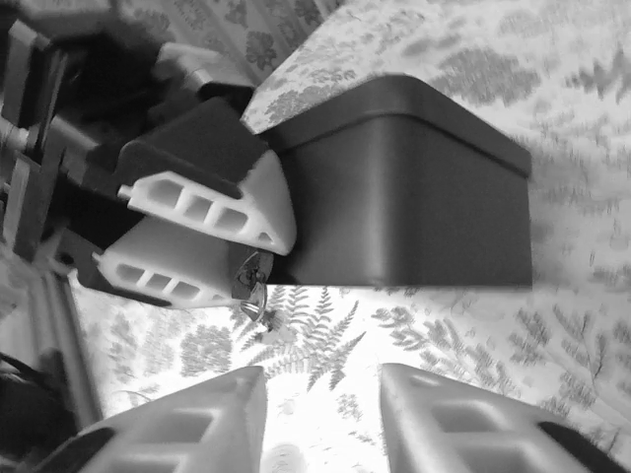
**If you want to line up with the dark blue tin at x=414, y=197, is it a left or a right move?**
My answer: right.

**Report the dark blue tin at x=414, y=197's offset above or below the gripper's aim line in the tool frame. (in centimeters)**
Moving 2.7 cm up aligns it.

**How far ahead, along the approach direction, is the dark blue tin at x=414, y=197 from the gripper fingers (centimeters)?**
Roughly 5.9 cm.

